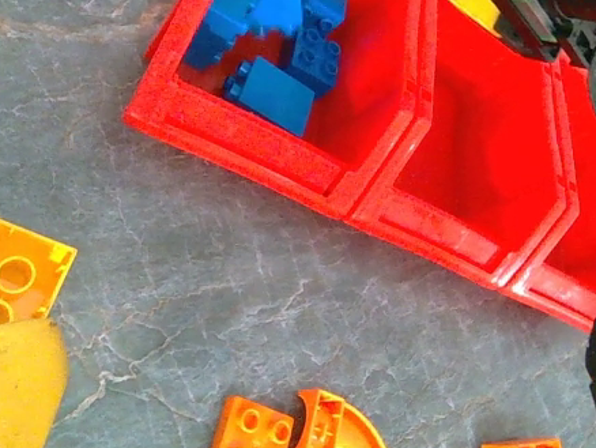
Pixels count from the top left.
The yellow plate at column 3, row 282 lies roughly 0.147 metres from the fingertips.
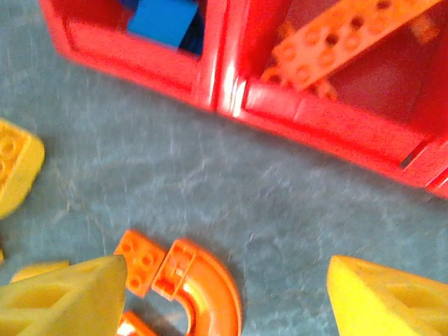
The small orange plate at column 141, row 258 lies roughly 0.102 metres from the fingertips.
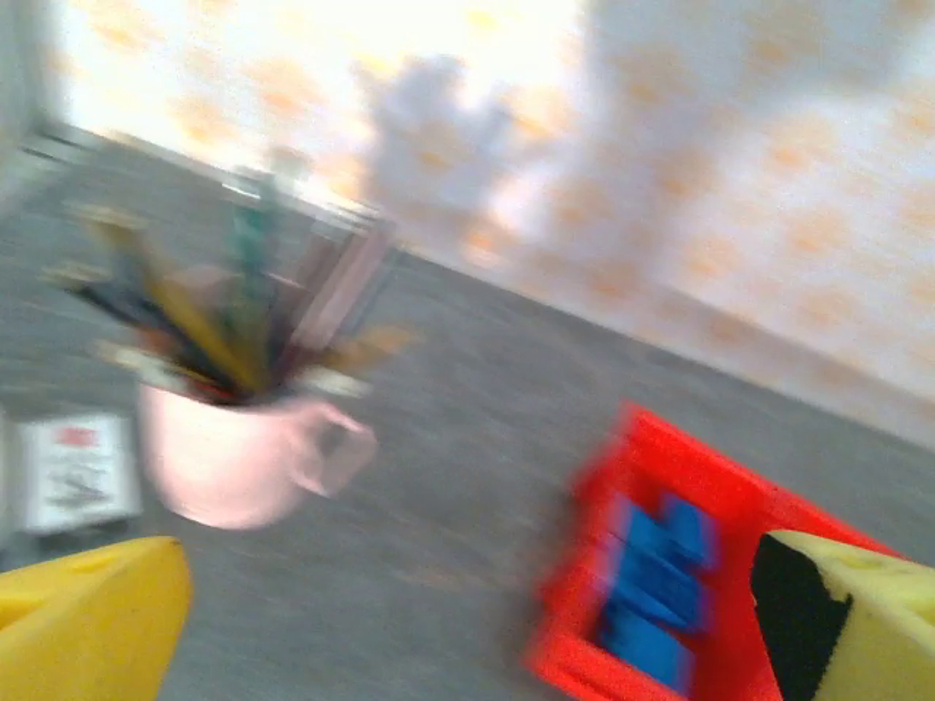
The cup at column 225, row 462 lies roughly 0.224 metres from the fingertips.
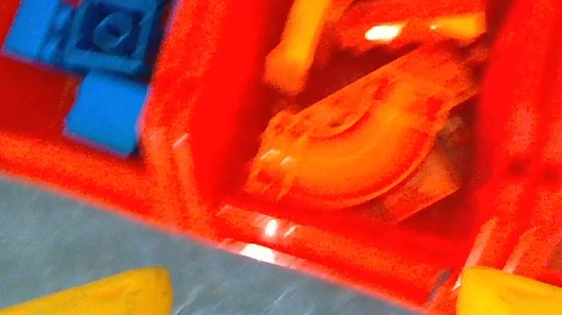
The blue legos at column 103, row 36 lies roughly 0.175 metres from the fingertips.
